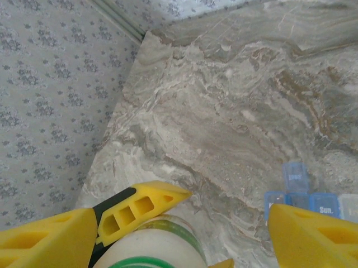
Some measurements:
Q: how far till the fingertips are even with the translucent blue plastic pill box @ x=305, y=195
A: about 6.0in
Q: How far to the left or right of where the gripper is pointing is the translucent blue plastic pill box @ x=305, y=195?
A: right by 6.4in
